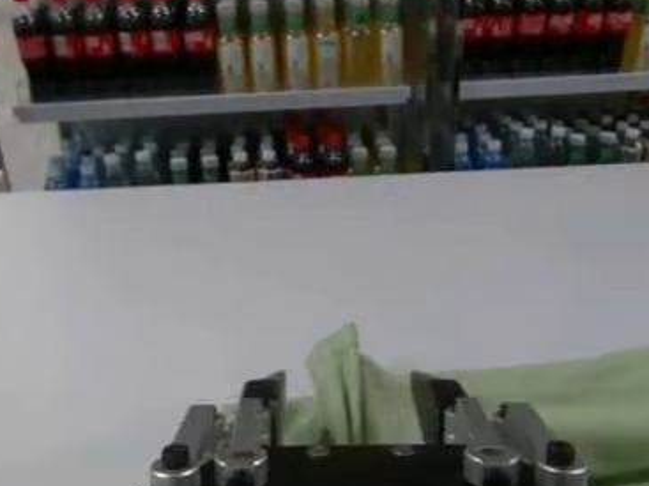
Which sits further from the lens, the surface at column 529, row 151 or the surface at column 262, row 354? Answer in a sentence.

For the surface at column 262, row 354 versus the surface at column 529, row 151, the deeper object is the surface at column 529, row 151.

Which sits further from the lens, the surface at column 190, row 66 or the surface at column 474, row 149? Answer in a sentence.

For the surface at column 474, row 149 versus the surface at column 190, row 66, the deeper object is the surface at column 474, row 149.

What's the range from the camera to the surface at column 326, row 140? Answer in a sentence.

The surface at column 326, row 140 appears at a camera distance of 4.7 feet.

